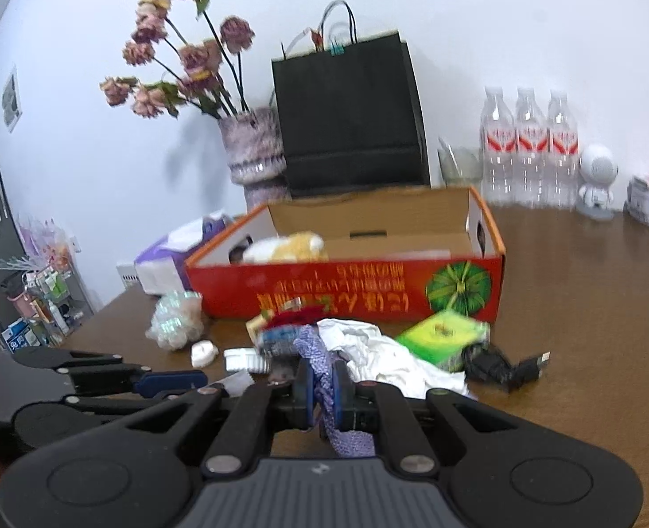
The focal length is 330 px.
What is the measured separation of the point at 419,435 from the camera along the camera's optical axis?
6.4 cm

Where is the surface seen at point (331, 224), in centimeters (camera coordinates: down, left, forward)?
(-6.3, -1.1, 52.2)

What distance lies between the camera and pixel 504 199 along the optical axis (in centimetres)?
55.1

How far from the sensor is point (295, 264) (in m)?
0.300

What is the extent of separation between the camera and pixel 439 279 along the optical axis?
0.268 metres

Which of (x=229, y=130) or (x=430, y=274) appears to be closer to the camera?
(x=430, y=274)

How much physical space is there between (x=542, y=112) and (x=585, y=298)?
393 millimetres

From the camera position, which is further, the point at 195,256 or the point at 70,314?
the point at 70,314

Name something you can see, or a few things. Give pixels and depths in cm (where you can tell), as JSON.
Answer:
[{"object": "white tissue", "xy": [383, 356], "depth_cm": 18.6}, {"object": "black cable", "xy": [507, 369]}, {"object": "purple cloth pouch", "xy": [321, 360]}, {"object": "green box", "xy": [442, 335], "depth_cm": 24.5}]

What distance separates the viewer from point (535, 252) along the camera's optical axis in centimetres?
37.7

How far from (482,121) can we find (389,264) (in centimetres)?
41.7

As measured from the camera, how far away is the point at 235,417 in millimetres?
71

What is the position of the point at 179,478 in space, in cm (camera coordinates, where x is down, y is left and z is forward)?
(3.8, 2.6, 4.5)

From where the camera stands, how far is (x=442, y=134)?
579 mm

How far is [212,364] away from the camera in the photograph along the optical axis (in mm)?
299

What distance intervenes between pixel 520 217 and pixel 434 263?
0.348 m

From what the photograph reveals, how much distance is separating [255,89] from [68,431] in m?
0.745

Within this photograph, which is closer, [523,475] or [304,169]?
[523,475]
